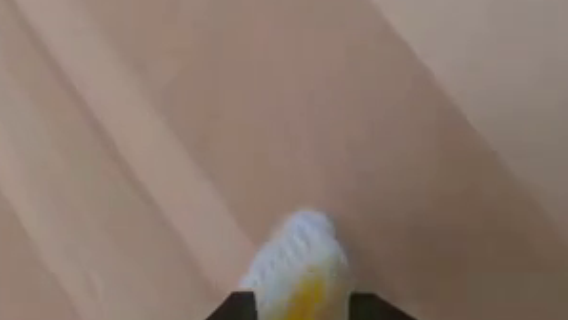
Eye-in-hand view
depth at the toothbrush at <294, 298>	120 mm
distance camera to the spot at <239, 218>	125 mm
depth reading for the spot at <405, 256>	115 mm
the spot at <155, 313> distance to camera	130 mm
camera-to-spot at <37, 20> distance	141 mm
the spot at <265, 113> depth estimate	124 mm
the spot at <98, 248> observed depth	135 mm
